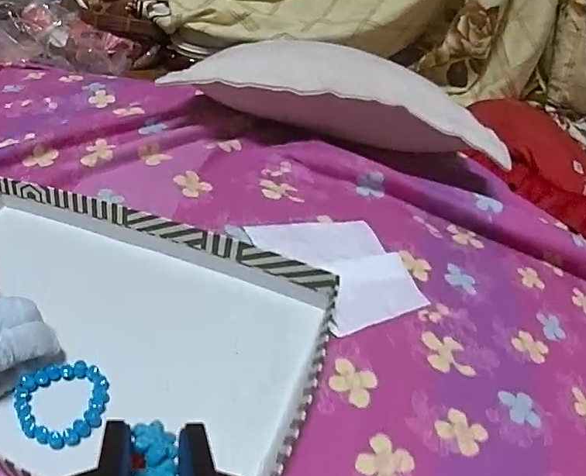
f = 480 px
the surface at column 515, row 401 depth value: 35 centimetres
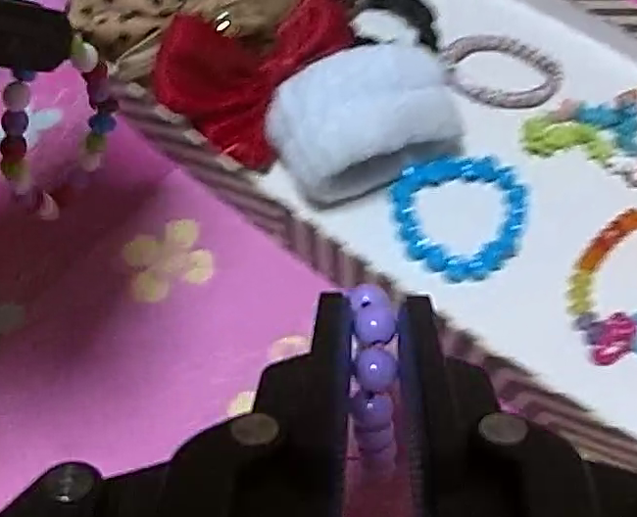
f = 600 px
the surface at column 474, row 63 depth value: 31 centimetres
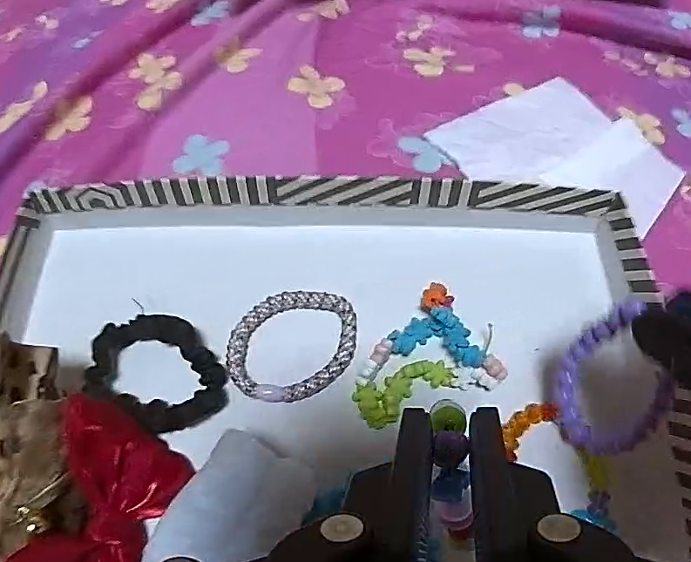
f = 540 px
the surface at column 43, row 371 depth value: 20 centimetres
